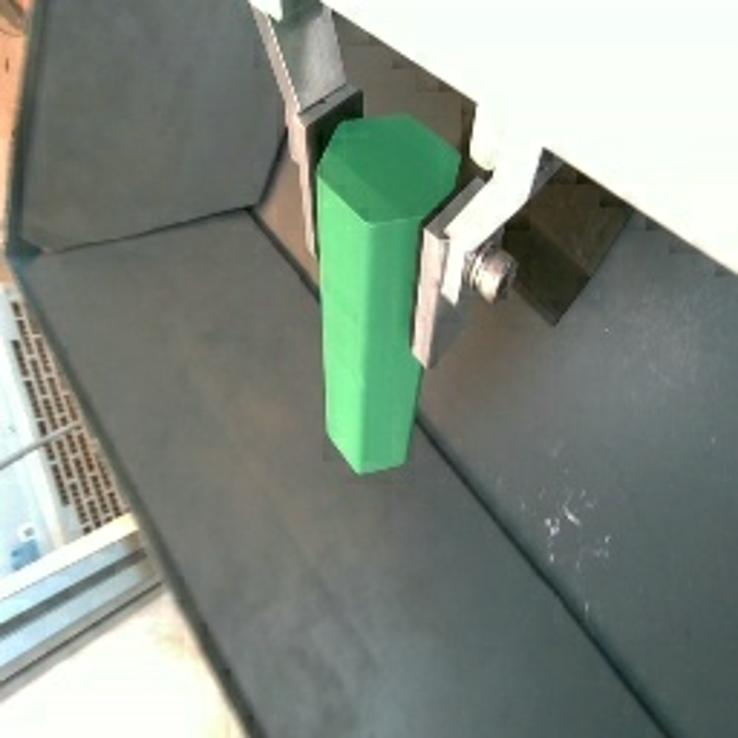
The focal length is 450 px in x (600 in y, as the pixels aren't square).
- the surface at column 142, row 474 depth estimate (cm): 37.1
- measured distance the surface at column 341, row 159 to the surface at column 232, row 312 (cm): 31.8
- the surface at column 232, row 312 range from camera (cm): 42.0
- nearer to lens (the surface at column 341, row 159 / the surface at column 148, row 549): surface at column 341, row 159
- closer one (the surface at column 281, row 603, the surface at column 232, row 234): surface at column 281, row 603
